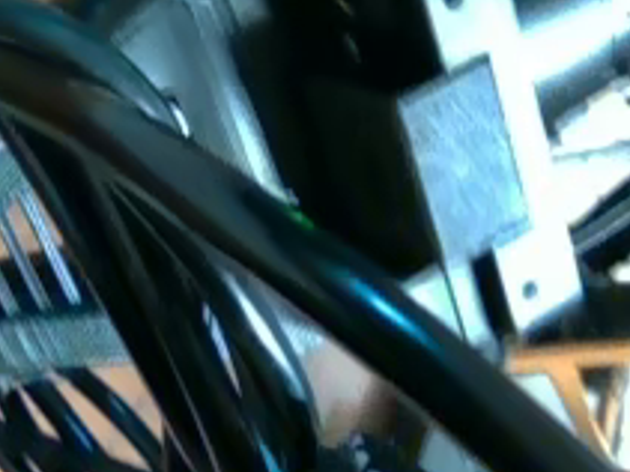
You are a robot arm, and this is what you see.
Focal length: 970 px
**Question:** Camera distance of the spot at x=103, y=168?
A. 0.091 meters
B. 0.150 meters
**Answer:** A. 0.091 meters

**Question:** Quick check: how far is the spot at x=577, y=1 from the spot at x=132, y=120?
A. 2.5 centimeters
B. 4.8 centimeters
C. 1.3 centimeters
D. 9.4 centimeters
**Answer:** D. 9.4 centimeters

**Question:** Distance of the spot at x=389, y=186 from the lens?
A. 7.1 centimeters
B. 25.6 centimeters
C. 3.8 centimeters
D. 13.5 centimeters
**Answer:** D. 13.5 centimeters

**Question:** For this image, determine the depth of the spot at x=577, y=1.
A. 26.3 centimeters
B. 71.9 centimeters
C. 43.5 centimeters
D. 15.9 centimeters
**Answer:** D. 15.9 centimeters

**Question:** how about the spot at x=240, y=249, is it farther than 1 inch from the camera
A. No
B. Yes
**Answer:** B. Yes

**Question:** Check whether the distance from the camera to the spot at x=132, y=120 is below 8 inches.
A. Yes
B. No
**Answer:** A. Yes

